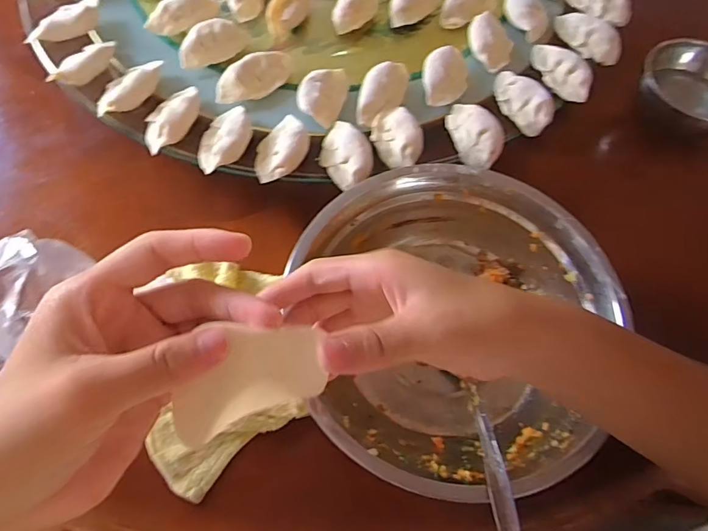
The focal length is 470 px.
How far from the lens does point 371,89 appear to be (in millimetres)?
435

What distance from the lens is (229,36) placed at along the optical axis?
1.504 ft

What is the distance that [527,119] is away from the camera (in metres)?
0.438

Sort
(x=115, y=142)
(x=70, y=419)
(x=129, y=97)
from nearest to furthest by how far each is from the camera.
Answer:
(x=70, y=419) < (x=129, y=97) < (x=115, y=142)

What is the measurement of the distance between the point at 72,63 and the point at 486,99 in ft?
1.287

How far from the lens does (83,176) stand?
1.481ft

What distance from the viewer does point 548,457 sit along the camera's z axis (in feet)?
1.010

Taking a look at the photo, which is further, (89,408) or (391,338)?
(391,338)

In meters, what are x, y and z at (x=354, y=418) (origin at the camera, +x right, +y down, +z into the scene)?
(0.000, 0.112, 0.345)

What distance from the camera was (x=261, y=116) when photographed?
1.431 feet

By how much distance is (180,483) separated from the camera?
34.0 cm

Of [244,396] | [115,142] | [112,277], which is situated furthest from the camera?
[115,142]

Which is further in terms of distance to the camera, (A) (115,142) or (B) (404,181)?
(A) (115,142)

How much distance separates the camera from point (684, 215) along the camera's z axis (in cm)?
56.2

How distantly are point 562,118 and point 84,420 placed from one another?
0.566m

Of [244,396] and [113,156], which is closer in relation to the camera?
[244,396]

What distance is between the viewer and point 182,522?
13.32 inches

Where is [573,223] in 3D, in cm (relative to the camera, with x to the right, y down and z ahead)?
(17.3, -3.3, 37.0)

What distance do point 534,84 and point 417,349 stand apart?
35.3 centimetres

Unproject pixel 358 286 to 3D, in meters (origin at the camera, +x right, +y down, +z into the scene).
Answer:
(0.002, 0.010, 0.223)

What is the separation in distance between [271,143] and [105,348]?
0.909ft

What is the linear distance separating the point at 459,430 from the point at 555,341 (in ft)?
0.563

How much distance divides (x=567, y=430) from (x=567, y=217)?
16.1cm
